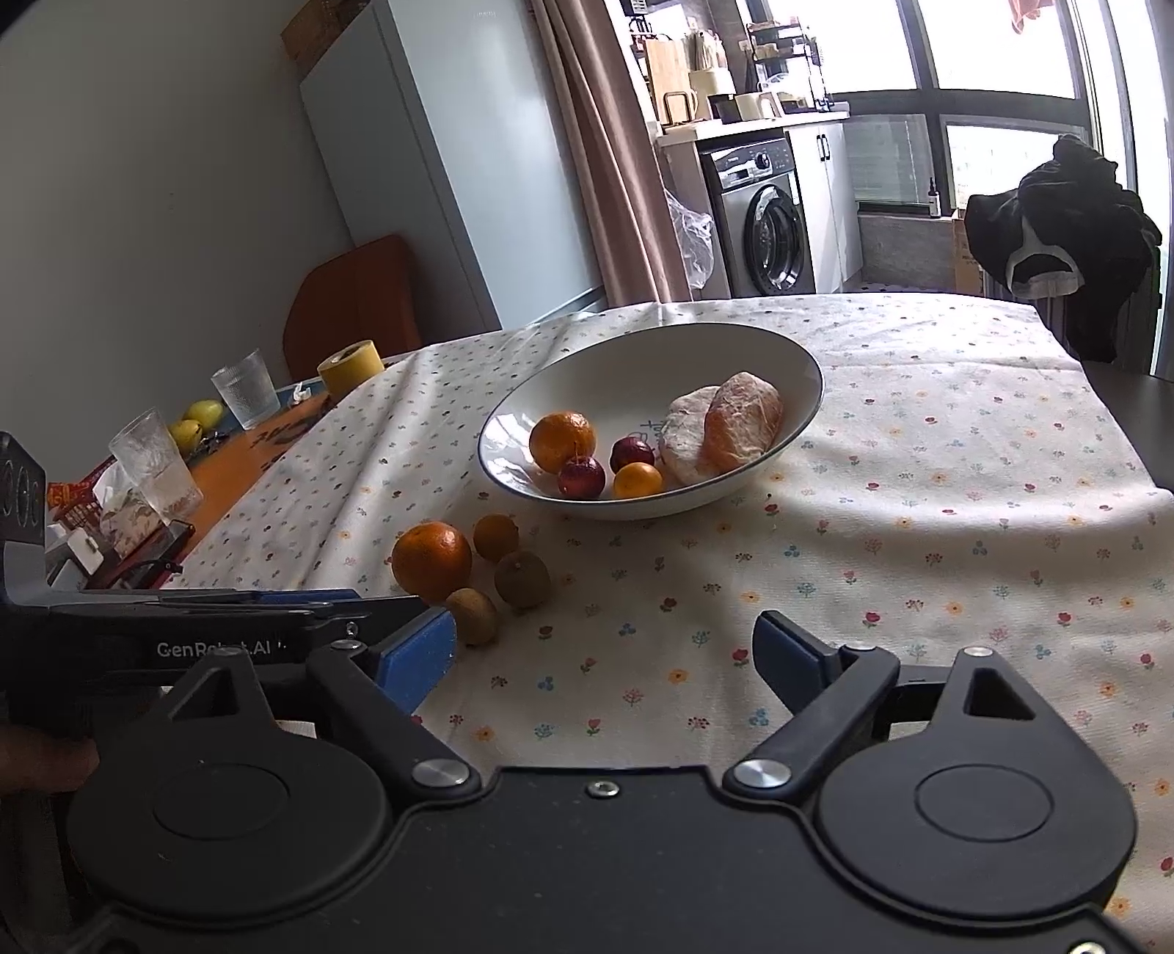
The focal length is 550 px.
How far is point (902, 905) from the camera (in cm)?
3.3
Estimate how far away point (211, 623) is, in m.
0.115
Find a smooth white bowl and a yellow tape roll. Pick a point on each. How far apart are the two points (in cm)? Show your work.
Smooth white bowl: pixel (625, 382), depth ≈ 39.0 cm
Yellow tape roll: pixel (352, 365), depth ≈ 60.2 cm
Difference in the image plane ≈ 32.5 cm
Depth difference = 60.2 - 39.0 = 21.2 cm
Total distance = √(difference in the image plane² + depth difference²) = √(32.5² + 21.2²) = 38.8 cm
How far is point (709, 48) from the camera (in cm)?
194.8
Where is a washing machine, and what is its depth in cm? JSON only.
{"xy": [752, 183], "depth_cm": 159.7}
